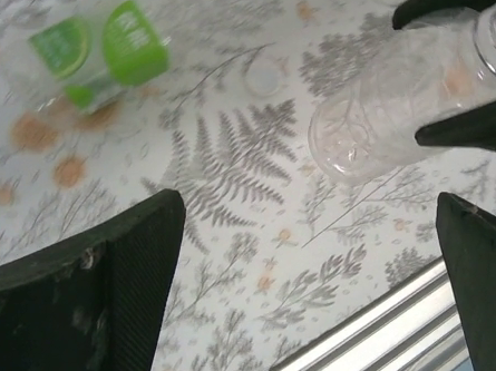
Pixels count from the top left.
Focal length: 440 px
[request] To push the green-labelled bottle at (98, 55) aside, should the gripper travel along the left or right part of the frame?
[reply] Left
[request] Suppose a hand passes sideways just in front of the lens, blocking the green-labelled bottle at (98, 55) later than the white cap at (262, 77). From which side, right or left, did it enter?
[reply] Right
